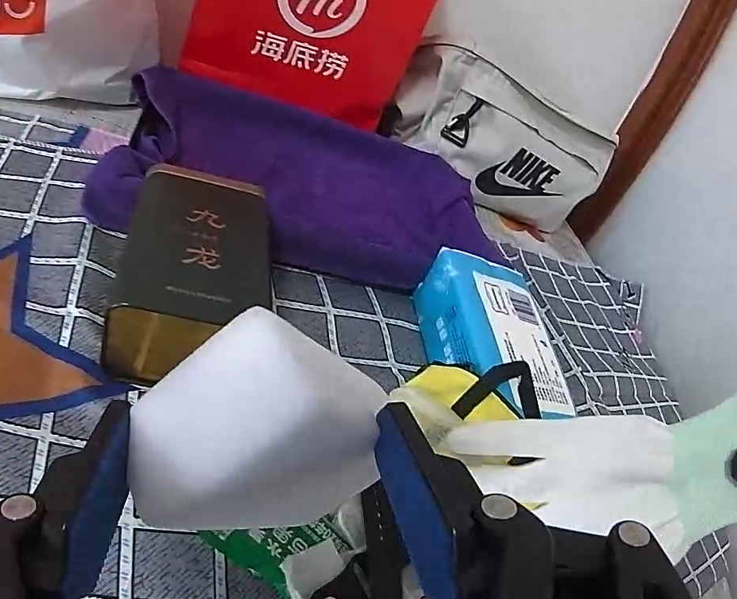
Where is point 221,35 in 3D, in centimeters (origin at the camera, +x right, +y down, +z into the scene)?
(-13.1, -25.6, 40.8)

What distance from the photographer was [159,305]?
202 mm

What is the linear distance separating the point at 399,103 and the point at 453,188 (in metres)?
0.12

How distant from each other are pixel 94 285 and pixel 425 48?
45.4 cm

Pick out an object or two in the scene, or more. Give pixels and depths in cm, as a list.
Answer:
- white foam block [256, 419]: 9.2 cm
- glove [567, 466]: 19.6 cm
- blue tissue pack [495, 322]: 33.0 cm
- dark tin box [184, 265]: 22.3 cm
- green packet [274, 545]: 18.2 cm
- purple towel [327, 193]: 44.2 cm

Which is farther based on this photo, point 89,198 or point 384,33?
point 384,33

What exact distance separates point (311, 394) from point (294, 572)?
13.2 centimetres

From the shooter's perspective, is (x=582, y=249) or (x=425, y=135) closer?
(x=425, y=135)

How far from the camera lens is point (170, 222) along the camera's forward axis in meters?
0.24

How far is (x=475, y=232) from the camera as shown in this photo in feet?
1.58

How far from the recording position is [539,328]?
35.7 cm

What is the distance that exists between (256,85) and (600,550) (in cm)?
48.5

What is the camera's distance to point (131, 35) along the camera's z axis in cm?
35.0

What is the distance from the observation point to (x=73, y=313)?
0.24 m

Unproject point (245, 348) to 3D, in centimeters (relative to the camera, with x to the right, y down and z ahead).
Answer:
(-2.5, 1.0, 9.7)

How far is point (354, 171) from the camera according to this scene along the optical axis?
0.49 metres

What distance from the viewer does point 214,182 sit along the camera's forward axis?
11.10 inches

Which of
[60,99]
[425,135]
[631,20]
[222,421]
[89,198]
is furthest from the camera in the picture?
[631,20]
